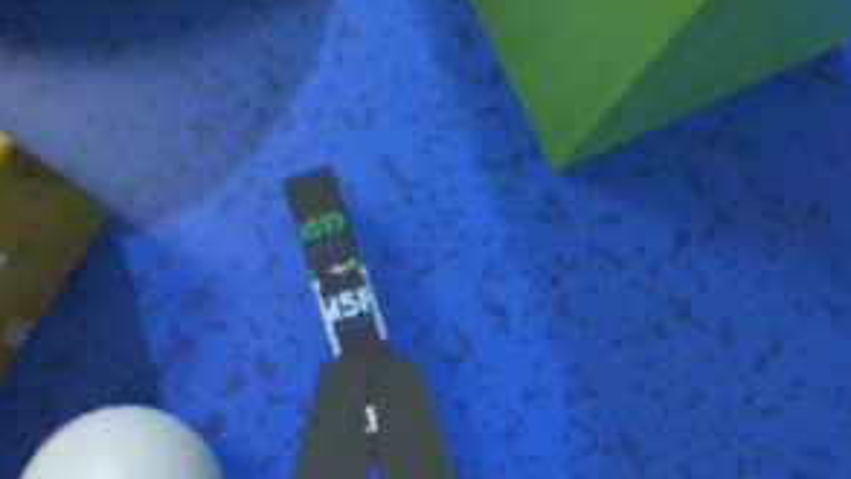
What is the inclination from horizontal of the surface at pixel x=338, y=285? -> Around 1°.
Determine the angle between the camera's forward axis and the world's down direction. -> Around 9°.
